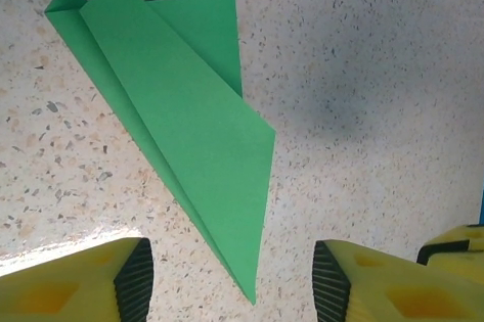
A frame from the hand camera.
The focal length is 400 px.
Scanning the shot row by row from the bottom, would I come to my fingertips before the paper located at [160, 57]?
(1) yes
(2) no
(1)
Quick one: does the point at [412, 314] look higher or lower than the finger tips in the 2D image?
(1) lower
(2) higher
(1)
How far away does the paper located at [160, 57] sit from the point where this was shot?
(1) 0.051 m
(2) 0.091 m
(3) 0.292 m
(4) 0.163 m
(4)
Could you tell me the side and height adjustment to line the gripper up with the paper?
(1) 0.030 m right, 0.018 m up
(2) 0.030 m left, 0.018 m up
(2)
